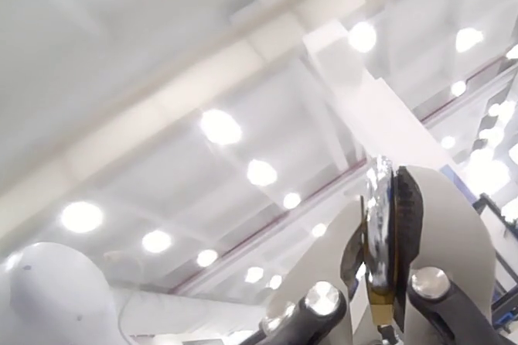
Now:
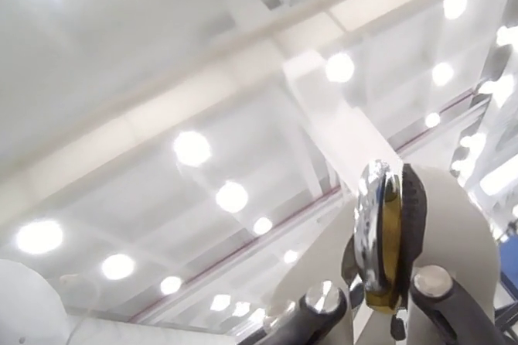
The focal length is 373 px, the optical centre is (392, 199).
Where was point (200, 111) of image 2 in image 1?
[225, 89]
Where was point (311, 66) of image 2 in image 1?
[332, 38]
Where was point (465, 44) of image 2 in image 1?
[493, 6]
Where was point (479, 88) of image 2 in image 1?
[508, 52]
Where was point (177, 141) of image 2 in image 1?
[204, 120]
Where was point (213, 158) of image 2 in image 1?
[241, 136]
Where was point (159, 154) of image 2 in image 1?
[188, 133]
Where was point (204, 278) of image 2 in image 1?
[238, 251]
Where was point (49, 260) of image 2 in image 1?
[92, 238]
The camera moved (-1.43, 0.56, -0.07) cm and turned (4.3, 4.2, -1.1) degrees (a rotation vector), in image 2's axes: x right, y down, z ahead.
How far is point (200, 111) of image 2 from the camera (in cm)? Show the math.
Same point in image 1: (225, 89)
Lens distortion: small
Without the rotation = (225, 89) rotated by (-4.3, -4.2, 1.1) degrees = (197, 112)
Shift in x = 197 - 200 = -3 px, too small to triangulate
Estimated depth: about 370.3 cm
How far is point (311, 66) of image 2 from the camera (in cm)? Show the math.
Same point in image 1: (332, 38)
Lens distortion: small
Without the rotation = (332, 38) rotated by (-4.3, -4.2, 1.1) degrees = (309, 67)
Shift in x = 309 - 311 = -2 px, too small to triangulate
Estimated depth: about 392.9 cm
